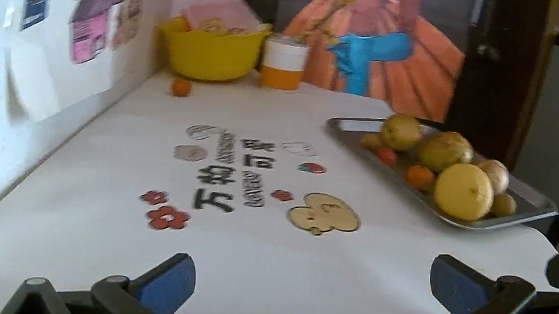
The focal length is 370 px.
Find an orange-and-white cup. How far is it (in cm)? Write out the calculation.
Location: (286, 55)
Edges: (263, 59), (304, 66)
Apparent span = √((304 − 263)² + (66 − 59)²) = 42 px
Real span ≈ 7.8 cm
Distance from the camera = focal length × real span ÷ apparent span = 370 × 7.8 ÷ 42 = 68.7 cm
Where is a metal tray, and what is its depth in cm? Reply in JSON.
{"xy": [546, 209], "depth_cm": 36.9}
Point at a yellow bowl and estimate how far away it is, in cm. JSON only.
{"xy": [198, 55], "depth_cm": 58.5}
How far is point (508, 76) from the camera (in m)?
1.01
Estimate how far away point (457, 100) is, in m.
1.13
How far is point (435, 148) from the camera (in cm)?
42.6
